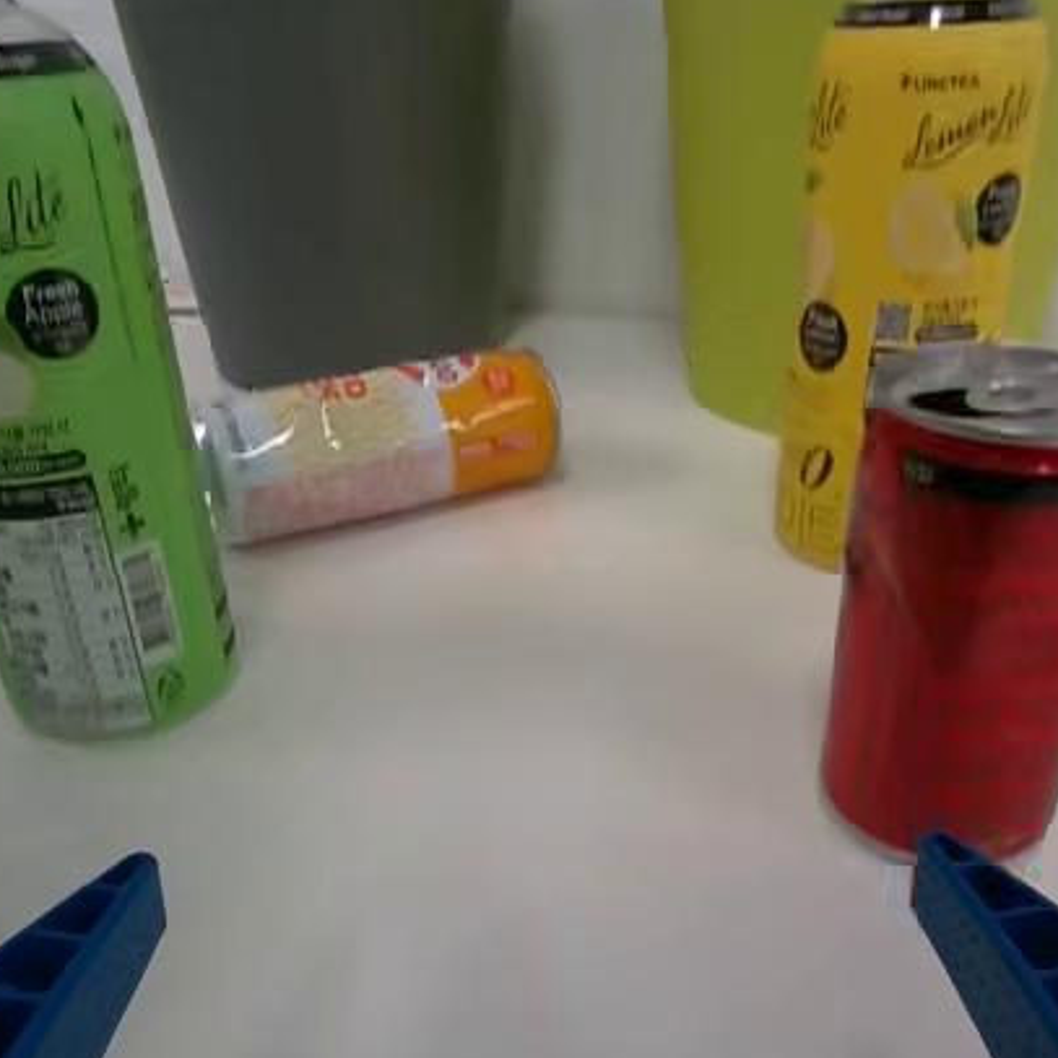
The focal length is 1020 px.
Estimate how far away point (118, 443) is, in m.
0.240
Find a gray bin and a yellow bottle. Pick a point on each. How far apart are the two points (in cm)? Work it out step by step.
Gray bin: at (323, 84), depth ~ 43.5 cm
Yellow bottle: at (921, 240), depth ~ 28.1 cm
Offset in the image plane ~ 23.1 cm
Depth offset = 43.5 - 28.1 = 15.4 cm
Distance = sqrt(offset in the image plane**2 + depth offset**2) = sqrt(23.1**2 + 15.4**2) = 27.8 cm
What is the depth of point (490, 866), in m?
0.232
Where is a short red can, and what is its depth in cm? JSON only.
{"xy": [983, 614], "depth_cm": 18.9}
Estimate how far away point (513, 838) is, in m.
0.239
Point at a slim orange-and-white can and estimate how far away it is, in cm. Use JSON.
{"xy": [386, 440], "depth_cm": 36.5}
